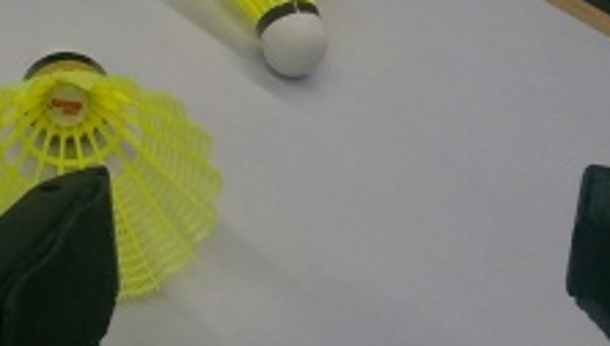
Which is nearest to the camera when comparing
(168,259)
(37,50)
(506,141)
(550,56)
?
(168,259)

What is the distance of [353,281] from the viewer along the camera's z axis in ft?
0.61

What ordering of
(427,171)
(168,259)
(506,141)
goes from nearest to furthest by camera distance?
1. (168,259)
2. (427,171)
3. (506,141)

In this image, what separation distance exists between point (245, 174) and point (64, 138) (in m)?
0.06

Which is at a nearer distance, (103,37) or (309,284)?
(309,284)

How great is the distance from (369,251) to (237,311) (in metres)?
0.05

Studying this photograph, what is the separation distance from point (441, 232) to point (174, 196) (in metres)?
0.10

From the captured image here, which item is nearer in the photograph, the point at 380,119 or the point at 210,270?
the point at 210,270

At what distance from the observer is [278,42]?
0.23 metres

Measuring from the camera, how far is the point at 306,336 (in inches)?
6.66

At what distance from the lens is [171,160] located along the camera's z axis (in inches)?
6.18

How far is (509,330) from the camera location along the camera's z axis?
19.4 centimetres

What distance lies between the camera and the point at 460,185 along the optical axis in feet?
0.77

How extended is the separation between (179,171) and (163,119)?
0.62 inches

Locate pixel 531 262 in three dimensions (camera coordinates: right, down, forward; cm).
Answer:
(8.2, 3.2, 21.9)

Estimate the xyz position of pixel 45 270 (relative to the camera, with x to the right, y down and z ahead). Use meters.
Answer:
(-0.030, 0.011, 0.068)

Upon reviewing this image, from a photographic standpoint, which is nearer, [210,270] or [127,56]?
[210,270]

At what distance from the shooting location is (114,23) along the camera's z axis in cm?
23.4

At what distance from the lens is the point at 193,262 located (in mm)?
173

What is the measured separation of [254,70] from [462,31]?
140 millimetres

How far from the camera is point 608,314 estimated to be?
0.284 feet

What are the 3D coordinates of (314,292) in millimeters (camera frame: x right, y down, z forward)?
(3, 36, 180)

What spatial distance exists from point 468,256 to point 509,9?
0.695ft
